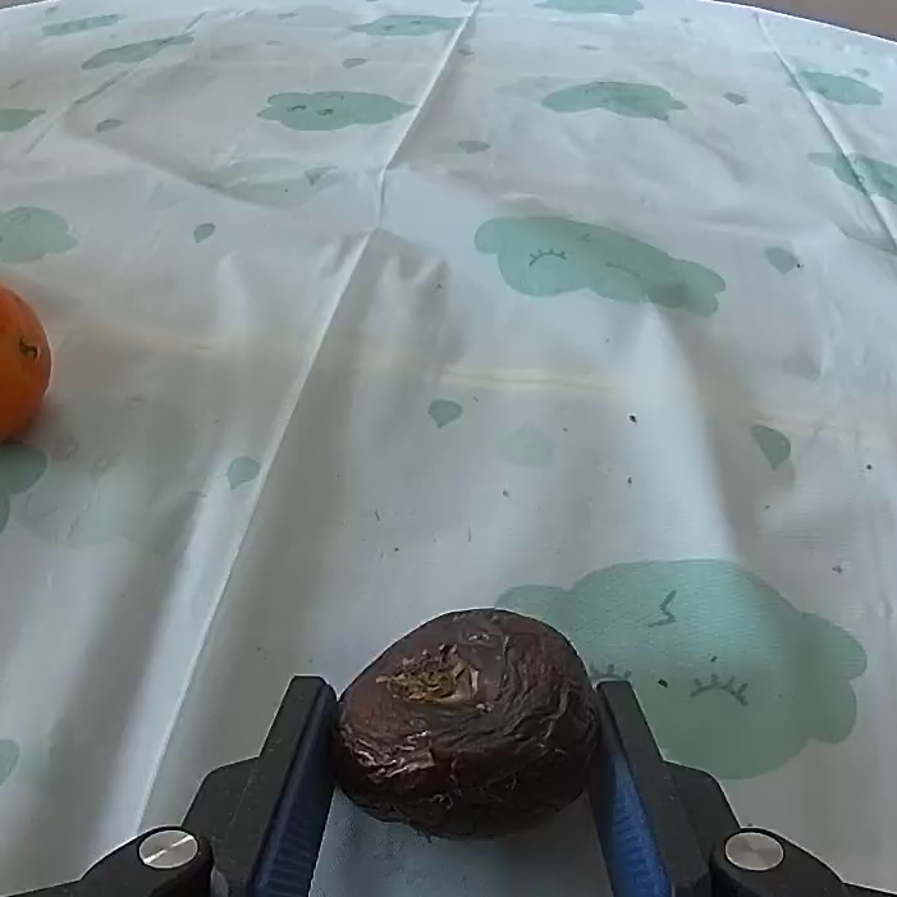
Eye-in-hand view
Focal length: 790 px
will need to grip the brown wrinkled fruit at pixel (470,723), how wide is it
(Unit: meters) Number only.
0.035
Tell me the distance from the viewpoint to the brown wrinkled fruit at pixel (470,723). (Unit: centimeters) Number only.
10.0
